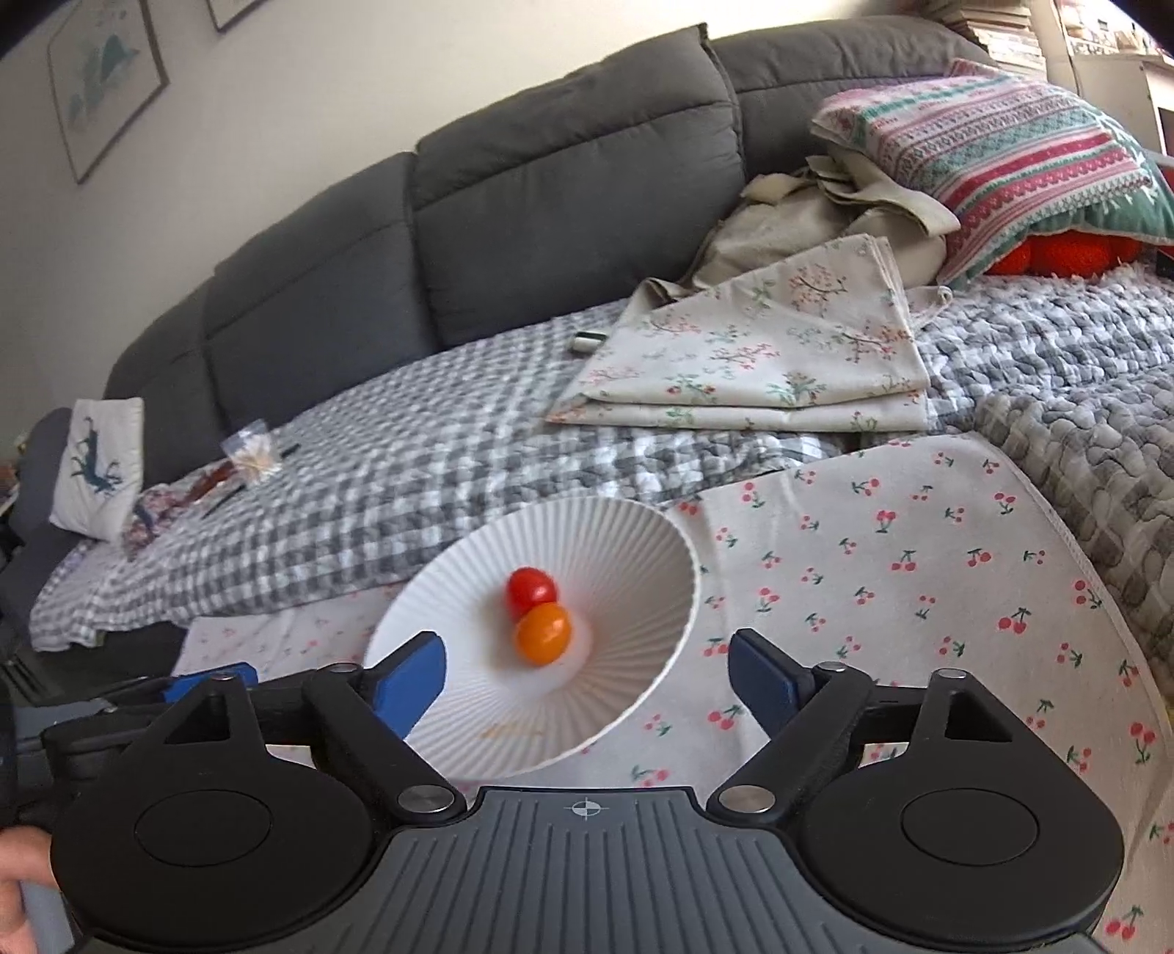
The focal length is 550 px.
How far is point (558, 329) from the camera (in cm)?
77.4
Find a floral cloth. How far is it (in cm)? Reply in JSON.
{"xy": [805, 343], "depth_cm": 44.0}
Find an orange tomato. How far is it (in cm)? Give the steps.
Location: (544, 630)
Edge pixels: (523, 657), (565, 609)
Apparent size = sqrt((565 - 523)^2 + (657 - 609)^2) = 64 px
Real size ≈ 3.8 cm
Depth = focal length * real size / apparent size = 550 * 3.8 / 64 = 32.7 cm
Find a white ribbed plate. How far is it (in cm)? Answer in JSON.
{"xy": [503, 717], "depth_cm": 29.3}
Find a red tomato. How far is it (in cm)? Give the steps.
Location: (527, 588)
Edge pixels: (506, 600), (551, 578)
Apparent size = sqrt((551 - 506)^2 + (600 - 578)^2) = 50 px
Real size ≈ 3.2 cm
Depth = focal length * real size / apparent size = 550 * 3.2 / 50 = 35.2 cm
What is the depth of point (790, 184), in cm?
59.8
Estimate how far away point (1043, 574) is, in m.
0.206
